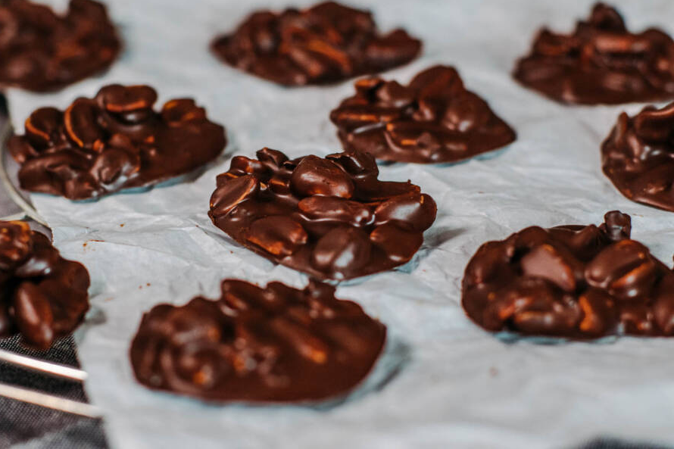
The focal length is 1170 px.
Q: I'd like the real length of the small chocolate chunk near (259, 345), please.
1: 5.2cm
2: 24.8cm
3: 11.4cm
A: 1
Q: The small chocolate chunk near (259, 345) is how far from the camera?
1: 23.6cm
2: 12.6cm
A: 1
